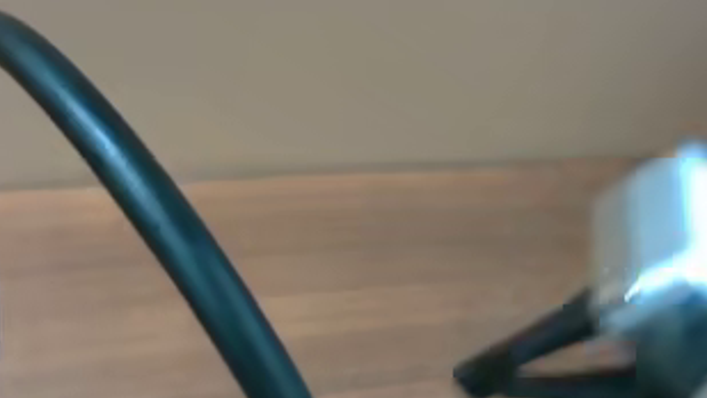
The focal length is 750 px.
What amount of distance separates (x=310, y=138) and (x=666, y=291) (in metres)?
0.53

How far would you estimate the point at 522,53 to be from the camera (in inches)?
25.66

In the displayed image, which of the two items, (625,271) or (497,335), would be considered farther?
(497,335)

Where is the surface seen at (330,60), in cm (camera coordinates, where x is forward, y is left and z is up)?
(60.9, 1.9, 10.9)

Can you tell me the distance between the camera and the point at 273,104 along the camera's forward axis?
0.62 metres

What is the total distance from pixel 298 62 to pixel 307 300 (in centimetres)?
18.9

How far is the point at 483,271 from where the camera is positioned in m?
0.63

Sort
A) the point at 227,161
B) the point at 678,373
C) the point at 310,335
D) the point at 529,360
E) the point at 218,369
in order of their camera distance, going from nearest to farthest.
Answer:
the point at 678,373, the point at 529,360, the point at 218,369, the point at 310,335, the point at 227,161

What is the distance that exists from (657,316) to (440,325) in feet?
1.46

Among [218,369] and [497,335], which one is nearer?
[218,369]

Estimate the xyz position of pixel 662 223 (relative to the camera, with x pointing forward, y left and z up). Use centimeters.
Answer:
(14.8, -6.1, -0.5)

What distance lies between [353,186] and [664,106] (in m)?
0.32

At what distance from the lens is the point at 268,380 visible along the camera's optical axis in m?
0.08

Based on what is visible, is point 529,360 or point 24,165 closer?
point 529,360

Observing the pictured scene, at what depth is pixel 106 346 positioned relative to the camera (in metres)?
0.52

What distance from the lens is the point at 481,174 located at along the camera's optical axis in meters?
0.72

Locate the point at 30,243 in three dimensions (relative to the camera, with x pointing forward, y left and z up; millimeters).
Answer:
(579, 254, -36)

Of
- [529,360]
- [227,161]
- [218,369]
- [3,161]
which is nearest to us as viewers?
[529,360]

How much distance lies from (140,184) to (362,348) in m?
0.49

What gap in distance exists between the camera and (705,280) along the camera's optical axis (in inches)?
5.31

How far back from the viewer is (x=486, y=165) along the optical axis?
0.73 m

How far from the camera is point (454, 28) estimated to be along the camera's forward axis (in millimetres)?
618

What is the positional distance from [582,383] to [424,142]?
18.06 inches
